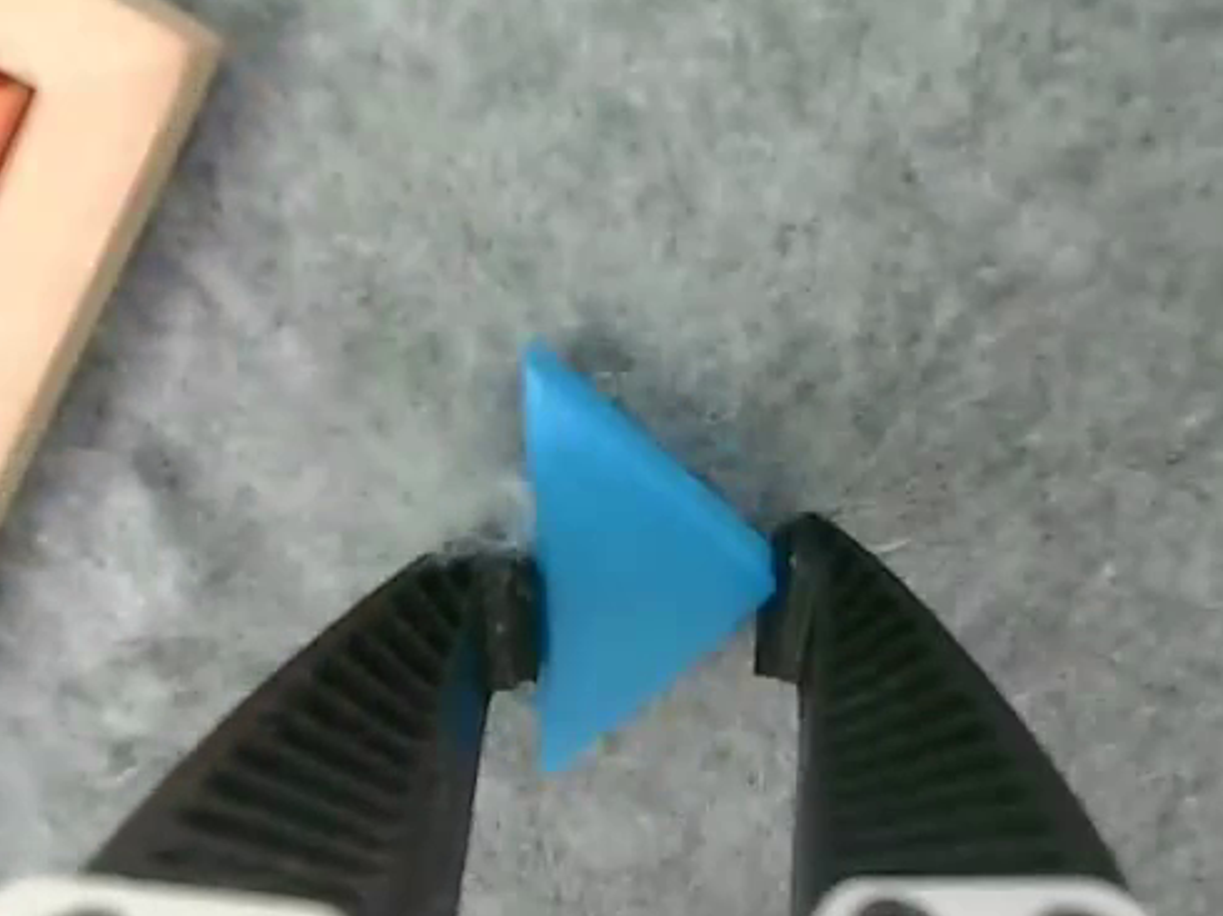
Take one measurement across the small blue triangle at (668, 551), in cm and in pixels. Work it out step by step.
True size: about 2.4 cm
Edges: (533, 558), (770, 546)
Apparent size = sqrt((770 - 533)^2 + (558 - 546)^2) = 237 px
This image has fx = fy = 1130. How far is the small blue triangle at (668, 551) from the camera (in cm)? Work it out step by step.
Distance = focal length * true size / apparent size = 1130 * 2.4 / 237 = 11.4 cm
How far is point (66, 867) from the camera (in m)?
0.130
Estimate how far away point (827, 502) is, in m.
0.119
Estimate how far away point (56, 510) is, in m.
0.114
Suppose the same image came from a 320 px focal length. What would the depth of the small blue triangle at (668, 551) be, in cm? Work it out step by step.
Distance = focal length * true size / apparent size = 320 * 2.4 / 237 = 3.2 cm
